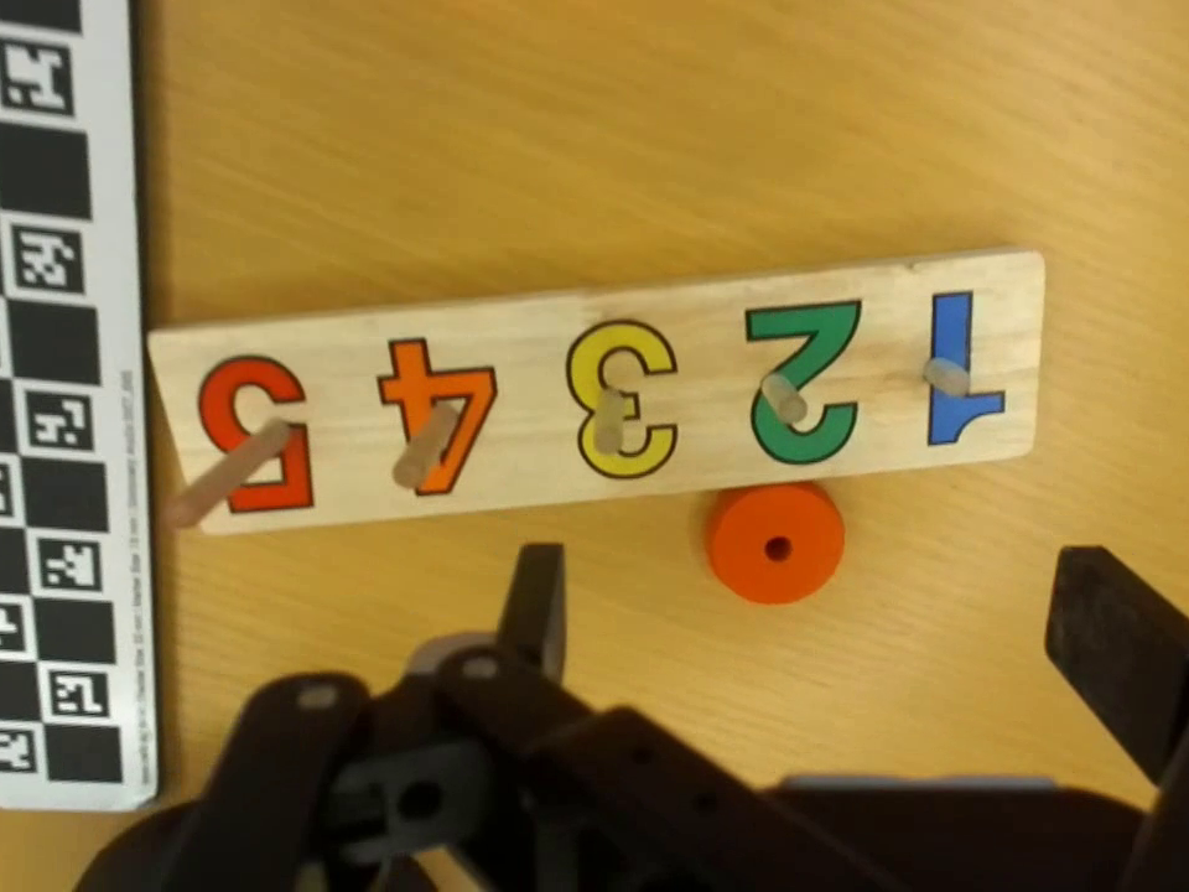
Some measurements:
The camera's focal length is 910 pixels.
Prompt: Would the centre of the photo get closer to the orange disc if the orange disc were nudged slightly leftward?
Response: yes

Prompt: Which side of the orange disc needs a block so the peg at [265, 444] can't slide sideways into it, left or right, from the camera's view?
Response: left

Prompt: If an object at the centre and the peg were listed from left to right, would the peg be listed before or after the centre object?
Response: before

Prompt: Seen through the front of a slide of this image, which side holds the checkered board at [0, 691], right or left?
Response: left

